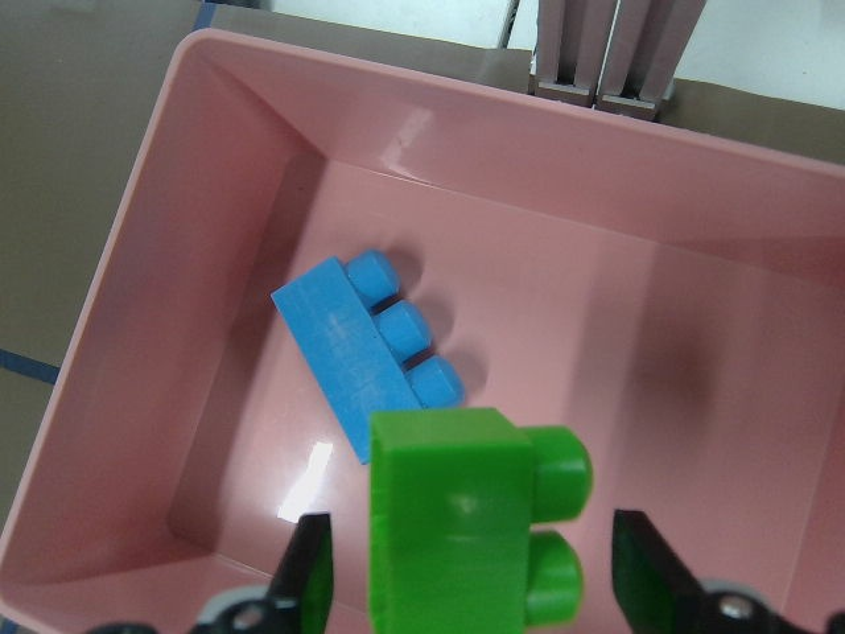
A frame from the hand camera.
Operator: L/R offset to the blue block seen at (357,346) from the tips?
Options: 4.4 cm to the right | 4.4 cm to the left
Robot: 4.4 cm to the left
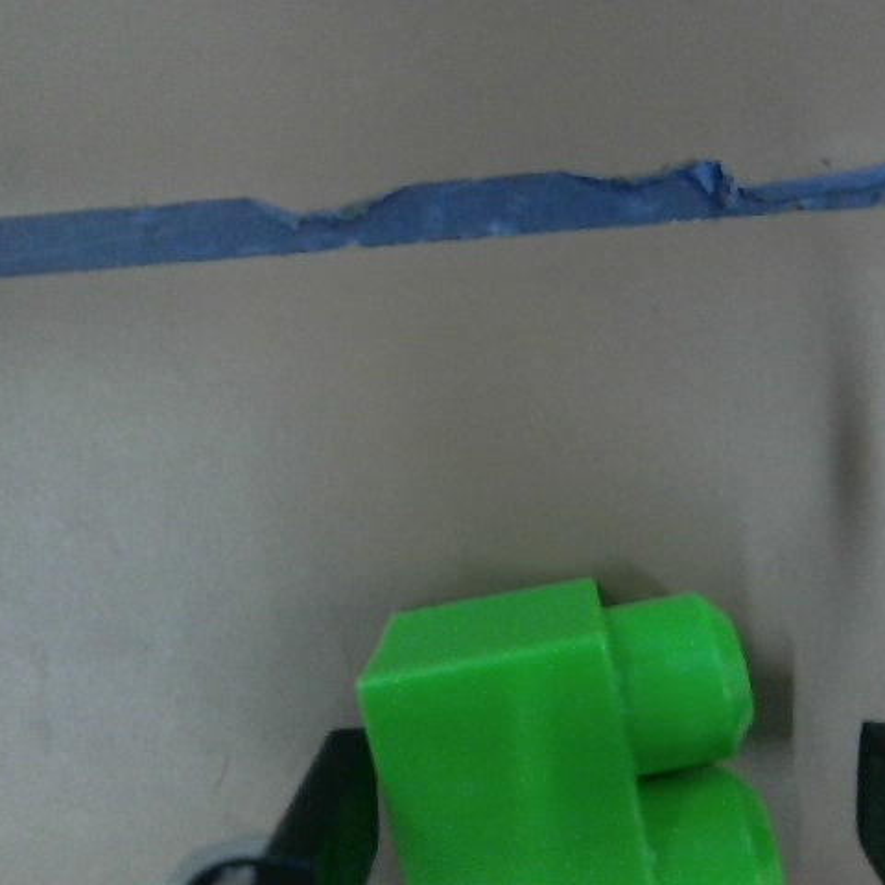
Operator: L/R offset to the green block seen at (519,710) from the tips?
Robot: 1.6 cm to the left
